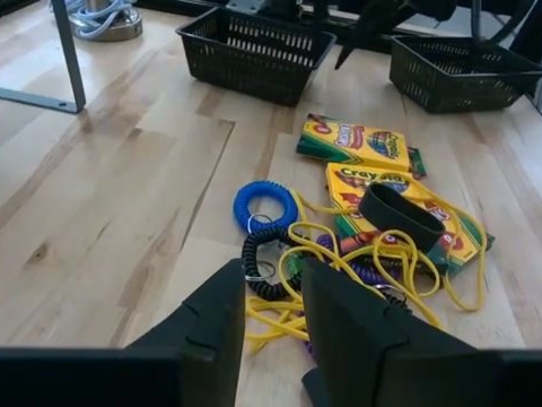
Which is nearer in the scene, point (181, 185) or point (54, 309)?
point (54, 309)

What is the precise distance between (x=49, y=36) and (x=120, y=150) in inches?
10.72

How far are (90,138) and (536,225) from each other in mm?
388

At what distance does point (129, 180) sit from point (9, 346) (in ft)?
0.460

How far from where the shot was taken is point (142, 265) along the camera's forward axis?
22.6 cm

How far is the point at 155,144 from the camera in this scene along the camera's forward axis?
0.319m

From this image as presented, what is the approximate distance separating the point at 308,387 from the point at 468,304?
12.9 cm

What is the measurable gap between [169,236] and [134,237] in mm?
23

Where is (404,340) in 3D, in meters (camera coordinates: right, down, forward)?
(0.022, 0.023, 0.062)

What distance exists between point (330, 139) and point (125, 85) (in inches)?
8.97

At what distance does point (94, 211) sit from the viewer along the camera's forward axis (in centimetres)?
25.0

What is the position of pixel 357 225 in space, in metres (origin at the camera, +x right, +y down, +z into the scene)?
(0.058, 0.015, 0.252)

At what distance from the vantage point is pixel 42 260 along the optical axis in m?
0.214

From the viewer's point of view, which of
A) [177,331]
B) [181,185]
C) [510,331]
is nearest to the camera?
[177,331]

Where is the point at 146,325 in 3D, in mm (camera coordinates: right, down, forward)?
(-70, 68, 198)

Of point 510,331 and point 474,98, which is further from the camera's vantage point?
point 474,98

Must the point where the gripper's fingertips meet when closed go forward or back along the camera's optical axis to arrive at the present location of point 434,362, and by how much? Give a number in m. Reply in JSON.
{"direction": "back", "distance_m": 0.061}

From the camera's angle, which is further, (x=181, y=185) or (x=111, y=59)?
(x=111, y=59)

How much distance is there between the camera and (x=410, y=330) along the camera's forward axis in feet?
0.216

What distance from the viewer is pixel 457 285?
0.847 ft

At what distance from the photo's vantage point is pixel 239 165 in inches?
12.41

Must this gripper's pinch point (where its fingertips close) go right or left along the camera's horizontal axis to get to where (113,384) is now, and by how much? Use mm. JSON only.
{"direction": "left", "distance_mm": 17}

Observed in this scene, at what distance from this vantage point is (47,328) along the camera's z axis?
186mm

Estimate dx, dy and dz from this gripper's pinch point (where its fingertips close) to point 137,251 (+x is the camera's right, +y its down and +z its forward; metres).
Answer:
(-0.089, 0.011, 0.122)

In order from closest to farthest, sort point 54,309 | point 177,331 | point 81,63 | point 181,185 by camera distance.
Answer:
point 177,331, point 54,309, point 181,185, point 81,63

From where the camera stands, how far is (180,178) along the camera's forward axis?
0.956 ft

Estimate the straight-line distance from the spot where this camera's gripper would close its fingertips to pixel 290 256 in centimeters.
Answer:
12.6
